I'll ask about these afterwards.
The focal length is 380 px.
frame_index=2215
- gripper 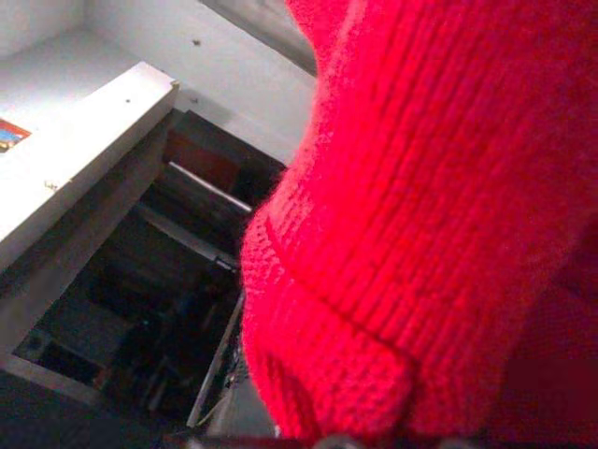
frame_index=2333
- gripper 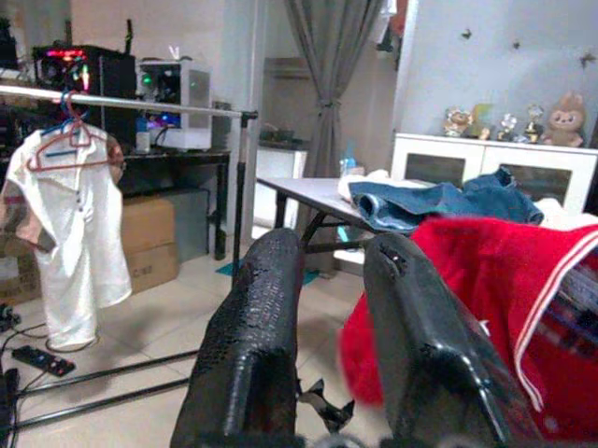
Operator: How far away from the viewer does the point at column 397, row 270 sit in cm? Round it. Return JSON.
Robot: {"result_cm": 8}
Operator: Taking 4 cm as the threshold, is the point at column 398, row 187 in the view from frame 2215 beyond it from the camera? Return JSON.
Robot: {"result": true}
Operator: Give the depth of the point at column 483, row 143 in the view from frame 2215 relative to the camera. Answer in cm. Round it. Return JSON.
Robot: {"result_cm": 8}
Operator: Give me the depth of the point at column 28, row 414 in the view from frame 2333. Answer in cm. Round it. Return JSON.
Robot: {"result_cm": 111}
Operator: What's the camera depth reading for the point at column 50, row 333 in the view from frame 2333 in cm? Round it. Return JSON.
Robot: {"result_cm": 103}
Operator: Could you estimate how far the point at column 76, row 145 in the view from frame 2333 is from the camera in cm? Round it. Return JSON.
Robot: {"result_cm": 99}
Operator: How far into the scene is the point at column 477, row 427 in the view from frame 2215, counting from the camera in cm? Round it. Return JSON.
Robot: {"result_cm": 9}
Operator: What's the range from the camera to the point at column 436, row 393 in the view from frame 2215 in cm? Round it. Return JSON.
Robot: {"result_cm": 8}
